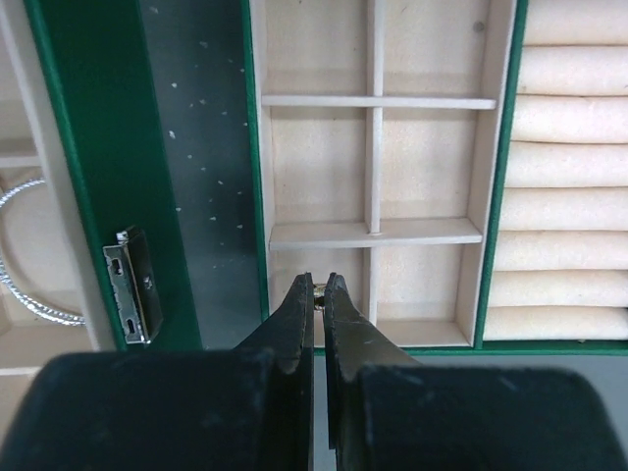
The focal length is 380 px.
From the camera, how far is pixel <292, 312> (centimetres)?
10.3

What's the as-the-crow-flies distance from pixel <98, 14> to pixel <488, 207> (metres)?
0.141

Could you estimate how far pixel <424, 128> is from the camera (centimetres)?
14.6

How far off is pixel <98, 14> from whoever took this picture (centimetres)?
11.2

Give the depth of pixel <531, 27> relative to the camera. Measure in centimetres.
12.1

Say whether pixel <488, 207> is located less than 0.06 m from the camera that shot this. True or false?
False.

